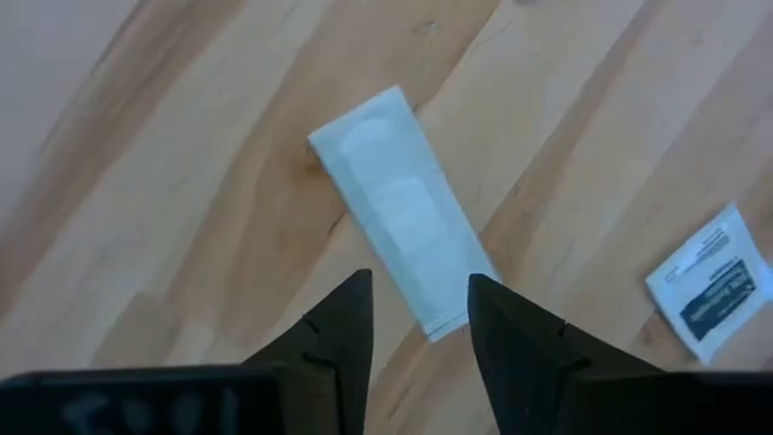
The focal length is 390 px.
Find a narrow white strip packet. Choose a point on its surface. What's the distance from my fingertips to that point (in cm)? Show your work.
Where the fingertips would meet: at (426, 289), depth ≈ 11.0 cm
Narrow white strip packet: at (371, 146), depth ≈ 13.1 cm
Ahead = object depth - fingertip depth = 13.1 - 11.0 = 2.1 cm
Right of the fingertips ≈ -1.6 cm
Down from the fingertips ≈ -4.4 cm
Straight-line distance = sqrt(ahead^2 + right^2 + down^2) = sqrt(2.1^2 + (-1.6)^2 + (-4.4)^2) = 5.1 cm
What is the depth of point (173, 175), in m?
0.12
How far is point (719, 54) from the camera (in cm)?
15.0
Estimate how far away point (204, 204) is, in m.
0.12
